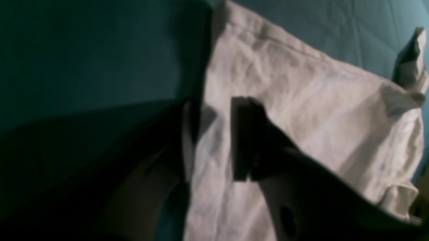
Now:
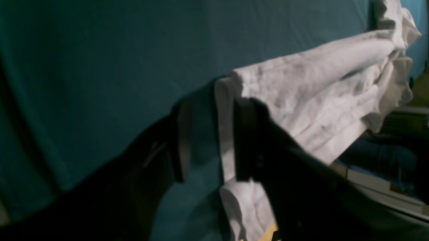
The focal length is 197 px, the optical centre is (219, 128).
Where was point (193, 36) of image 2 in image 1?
[165, 215]
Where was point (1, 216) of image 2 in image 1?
out of view
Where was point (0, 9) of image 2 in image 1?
out of view
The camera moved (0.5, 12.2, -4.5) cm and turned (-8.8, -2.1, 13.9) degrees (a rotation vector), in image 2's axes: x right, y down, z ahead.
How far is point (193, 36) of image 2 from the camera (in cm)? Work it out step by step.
Match in image 1: (165, 215)
Lens distortion: small
Corrected for the turn = (165, 215) rotated by (8.8, 2.1, -13.9) degrees = (193, 189)
Disparity in y = 189 - 36 = 153 px
Pixels from centre = 189 - 128 = 61 px
Depth = (focal length * move down - pixels from centre * move ahead) / disparity = (197 * 12.2 - 61 * (-4.5)) / 153 = (2403.4 - (-274.5)) / 153 = 2677.9 / 153 = 17.5 cm
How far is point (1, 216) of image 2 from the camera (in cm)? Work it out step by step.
Match in image 1: out of view, so can't triangulate
Depth ~ 11.9 cm
